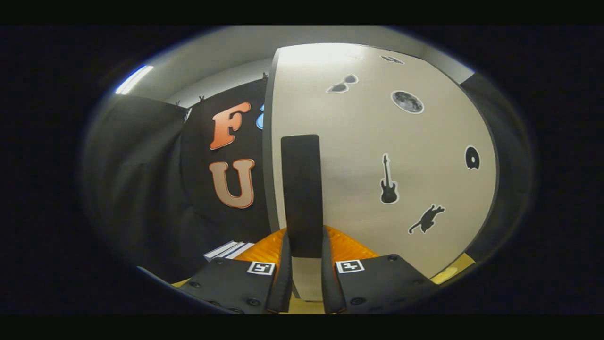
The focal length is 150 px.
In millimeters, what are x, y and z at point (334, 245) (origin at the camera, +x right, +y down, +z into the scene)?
(19, 54, 94)

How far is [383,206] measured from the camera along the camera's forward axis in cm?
13.5

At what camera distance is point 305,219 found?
111mm

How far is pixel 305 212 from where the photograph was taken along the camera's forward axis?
0.362 feet

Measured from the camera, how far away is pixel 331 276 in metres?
0.06

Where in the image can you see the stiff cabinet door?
[378,141]

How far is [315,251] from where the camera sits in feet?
0.36

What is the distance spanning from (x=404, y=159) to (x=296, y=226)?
0.12 m

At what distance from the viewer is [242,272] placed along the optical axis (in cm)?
5.6

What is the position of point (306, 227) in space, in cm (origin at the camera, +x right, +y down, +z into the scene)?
(0.1, 4.4, 11.1)

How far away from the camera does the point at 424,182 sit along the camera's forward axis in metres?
0.13

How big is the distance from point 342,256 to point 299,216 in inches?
1.80

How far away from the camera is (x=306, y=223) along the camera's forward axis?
11.1cm
